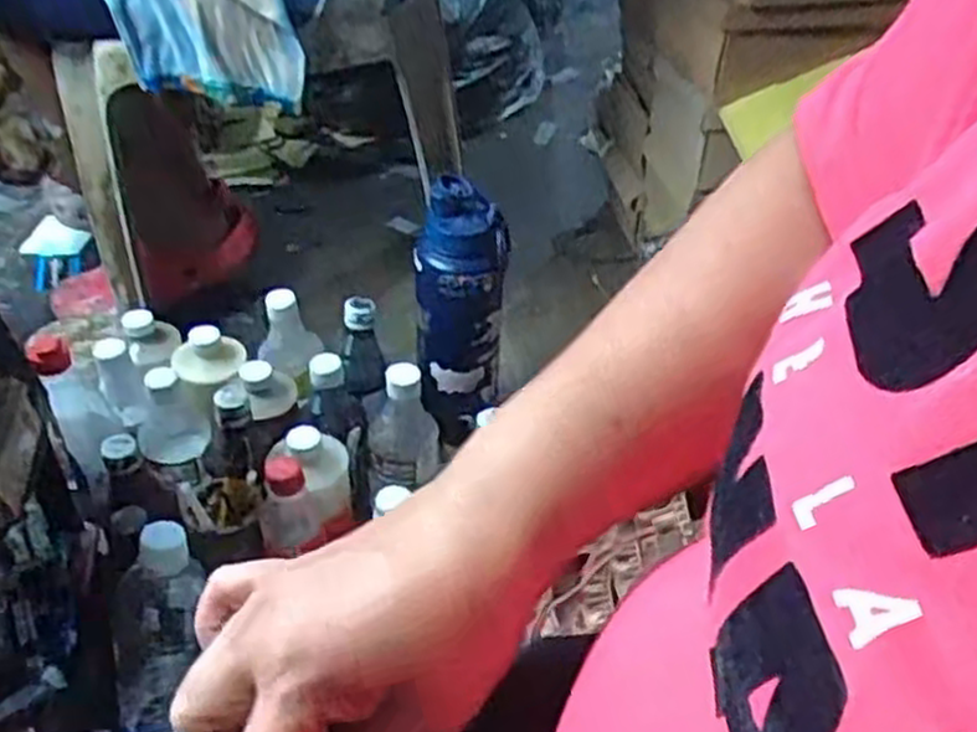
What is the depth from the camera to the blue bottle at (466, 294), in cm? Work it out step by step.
Edges: (461, 175), (461, 444)
Actual size parallel to the image plane ≈ 27.8 cm
Size in the image = 444 - 175 = 269 px
Focal length ≈ 940 px
Depth = focal length * actual size / size in the image = 940 * 27.8 / 269 = 97.1 cm
